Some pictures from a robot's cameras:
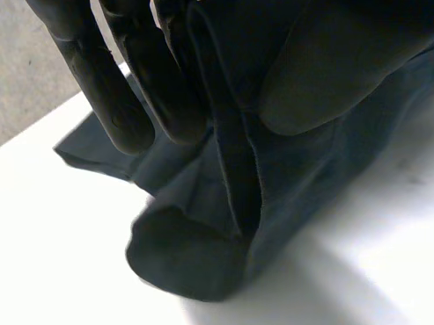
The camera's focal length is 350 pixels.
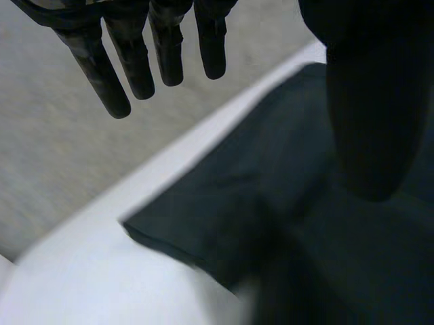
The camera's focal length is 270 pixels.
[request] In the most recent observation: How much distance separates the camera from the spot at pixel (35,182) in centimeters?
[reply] 58.5 centimeters
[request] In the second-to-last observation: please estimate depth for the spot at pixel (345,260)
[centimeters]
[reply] 31.7 centimeters
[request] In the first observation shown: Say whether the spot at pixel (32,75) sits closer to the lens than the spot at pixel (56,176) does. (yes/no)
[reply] no
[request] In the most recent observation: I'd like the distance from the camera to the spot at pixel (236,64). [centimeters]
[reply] 68.8 centimeters
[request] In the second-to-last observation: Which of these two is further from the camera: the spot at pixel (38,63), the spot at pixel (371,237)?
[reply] the spot at pixel (38,63)
